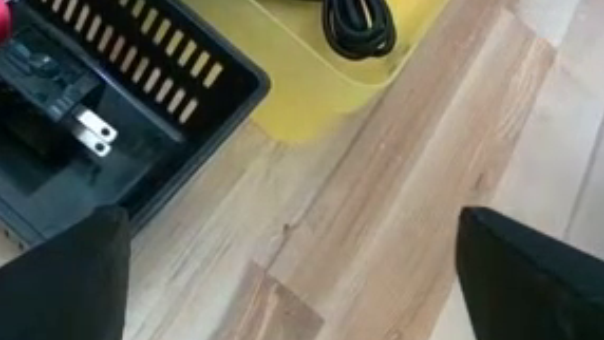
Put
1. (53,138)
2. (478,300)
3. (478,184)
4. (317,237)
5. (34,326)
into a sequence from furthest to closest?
1. (478,184)
2. (317,237)
3. (53,138)
4. (478,300)
5. (34,326)

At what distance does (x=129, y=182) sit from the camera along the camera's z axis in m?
0.282

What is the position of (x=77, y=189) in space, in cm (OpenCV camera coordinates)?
(-9.1, 0.8, 27.0)

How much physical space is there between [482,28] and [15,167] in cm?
29.6

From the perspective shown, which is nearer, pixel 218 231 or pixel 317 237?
pixel 218 231

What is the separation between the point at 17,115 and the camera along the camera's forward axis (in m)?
0.253

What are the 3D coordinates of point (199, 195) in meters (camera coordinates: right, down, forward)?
(-0.045, 0.011, 0.294)

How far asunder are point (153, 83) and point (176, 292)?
0.090m

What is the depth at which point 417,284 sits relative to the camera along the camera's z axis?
325 mm

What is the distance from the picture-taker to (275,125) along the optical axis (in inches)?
12.47

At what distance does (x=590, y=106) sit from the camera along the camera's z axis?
1.455 ft

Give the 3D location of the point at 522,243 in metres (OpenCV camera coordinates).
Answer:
(0.029, 0.009, 0.093)

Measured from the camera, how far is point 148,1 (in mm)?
268

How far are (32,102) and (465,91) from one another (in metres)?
0.248

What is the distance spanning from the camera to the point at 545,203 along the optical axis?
0.386 meters

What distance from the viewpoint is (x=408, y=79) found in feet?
1.259

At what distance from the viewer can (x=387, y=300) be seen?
0.314 m

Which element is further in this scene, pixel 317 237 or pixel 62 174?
pixel 317 237

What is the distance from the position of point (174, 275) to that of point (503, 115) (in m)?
0.224

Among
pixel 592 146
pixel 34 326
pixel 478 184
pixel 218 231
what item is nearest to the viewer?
pixel 34 326

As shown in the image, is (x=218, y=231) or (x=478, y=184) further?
(x=478, y=184)

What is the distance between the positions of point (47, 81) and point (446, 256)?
7.94 inches

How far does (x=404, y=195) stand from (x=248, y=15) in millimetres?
128
